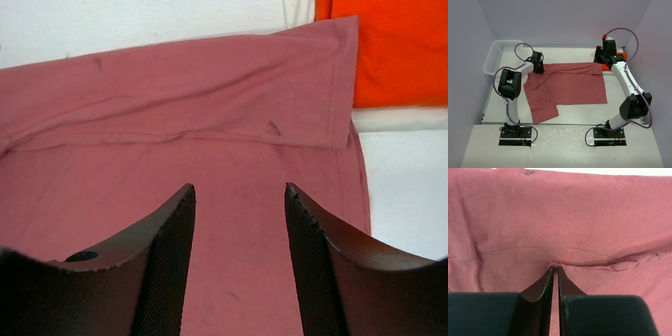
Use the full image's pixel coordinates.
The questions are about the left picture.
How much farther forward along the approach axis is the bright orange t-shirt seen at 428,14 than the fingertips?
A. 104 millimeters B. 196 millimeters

B

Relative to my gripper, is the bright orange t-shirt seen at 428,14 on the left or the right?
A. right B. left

A

